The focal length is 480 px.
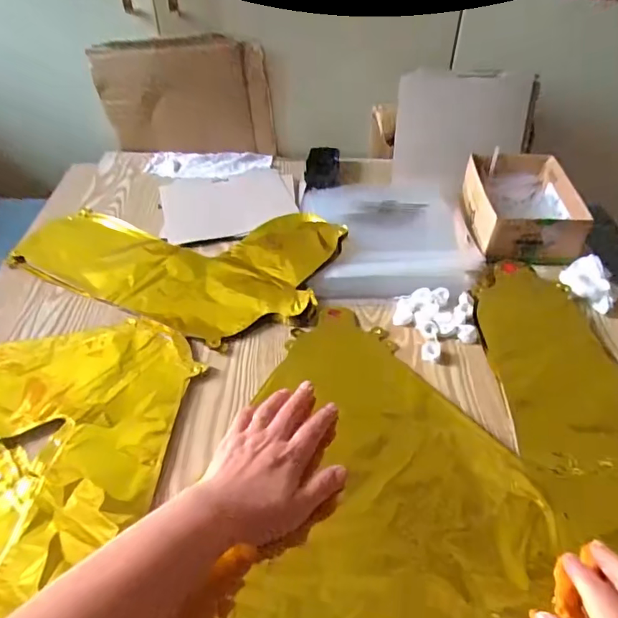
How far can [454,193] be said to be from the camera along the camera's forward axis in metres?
0.788

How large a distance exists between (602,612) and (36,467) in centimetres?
44.7

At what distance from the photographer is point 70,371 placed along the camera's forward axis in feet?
1.639

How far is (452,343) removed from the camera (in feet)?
1.781

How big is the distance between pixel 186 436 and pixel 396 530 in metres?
0.206

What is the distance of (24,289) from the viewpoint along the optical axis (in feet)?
1.996

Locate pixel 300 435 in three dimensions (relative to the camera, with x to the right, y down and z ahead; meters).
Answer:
(-0.008, 0.110, 0.419)

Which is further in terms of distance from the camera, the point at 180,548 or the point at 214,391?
the point at 214,391

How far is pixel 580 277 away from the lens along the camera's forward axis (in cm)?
60.4

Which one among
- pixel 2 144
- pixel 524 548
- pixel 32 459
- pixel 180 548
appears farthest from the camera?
pixel 2 144

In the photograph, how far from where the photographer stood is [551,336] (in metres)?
0.557

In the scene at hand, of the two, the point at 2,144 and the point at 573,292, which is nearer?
the point at 573,292

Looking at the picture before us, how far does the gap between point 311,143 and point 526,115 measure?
377 mm

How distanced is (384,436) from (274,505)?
0.135 meters

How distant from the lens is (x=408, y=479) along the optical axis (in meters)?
0.425

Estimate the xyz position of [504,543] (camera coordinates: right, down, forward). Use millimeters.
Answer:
(155, 186, 381)

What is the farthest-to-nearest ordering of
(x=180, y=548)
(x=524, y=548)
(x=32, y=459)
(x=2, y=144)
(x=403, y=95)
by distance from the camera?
(x=2, y=144), (x=403, y=95), (x=32, y=459), (x=524, y=548), (x=180, y=548)

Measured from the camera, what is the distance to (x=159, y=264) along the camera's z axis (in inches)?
25.05

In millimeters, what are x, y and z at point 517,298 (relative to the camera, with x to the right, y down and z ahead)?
(256, -13, 590)

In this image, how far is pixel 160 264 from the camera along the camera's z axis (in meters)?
0.636

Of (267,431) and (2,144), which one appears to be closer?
(267,431)

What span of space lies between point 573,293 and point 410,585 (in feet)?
1.350

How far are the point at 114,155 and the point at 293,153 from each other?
32.9 centimetres
